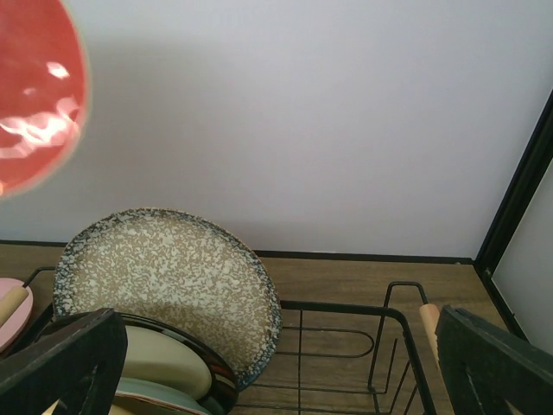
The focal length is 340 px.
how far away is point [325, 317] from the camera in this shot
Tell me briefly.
Its depth is about 56.3 centimeters.
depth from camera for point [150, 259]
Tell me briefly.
About 38.6 centimeters from the camera.
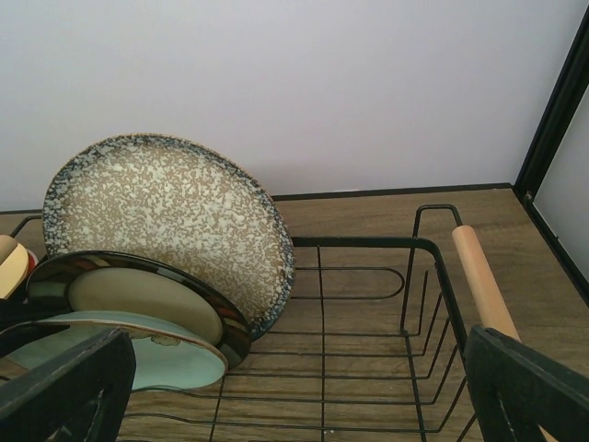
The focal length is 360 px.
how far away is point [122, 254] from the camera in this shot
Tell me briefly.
Its depth is about 30.1 centimeters.
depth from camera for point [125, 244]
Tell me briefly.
About 39.2 centimeters from the camera.
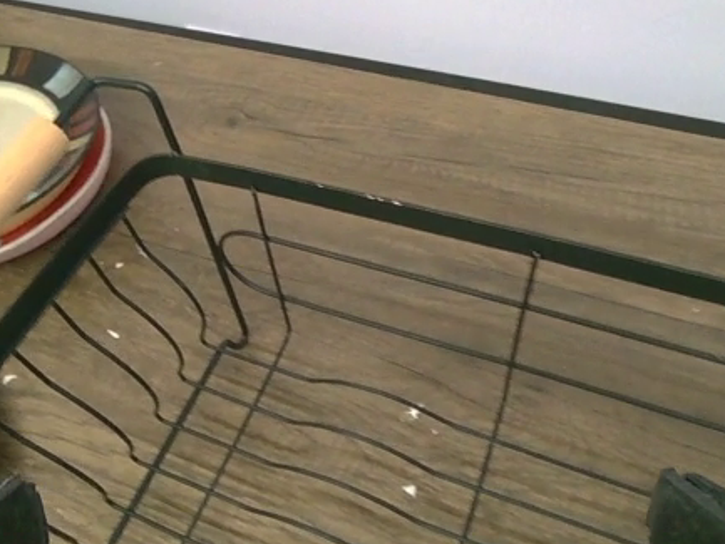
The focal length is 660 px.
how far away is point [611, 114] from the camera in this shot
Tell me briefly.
Its depth is about 52.6 centimeters.
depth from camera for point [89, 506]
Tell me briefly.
About 37.1 centimeters from the camera.
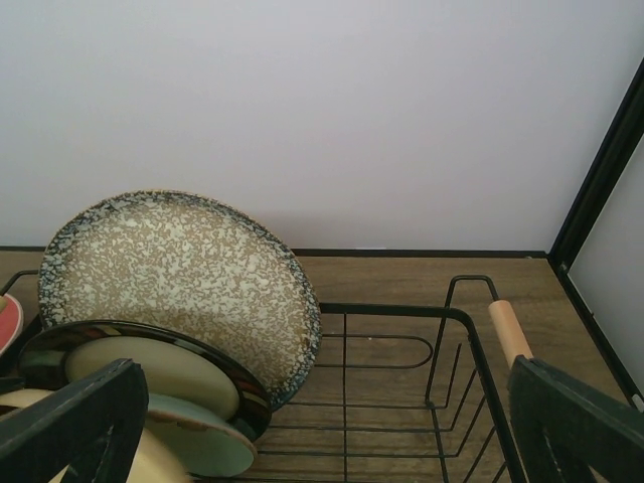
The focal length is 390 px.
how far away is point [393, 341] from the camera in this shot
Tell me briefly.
Its depth is about 53.1 centimeters.
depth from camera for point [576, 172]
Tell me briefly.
About 59.5 centimeters from the camera.
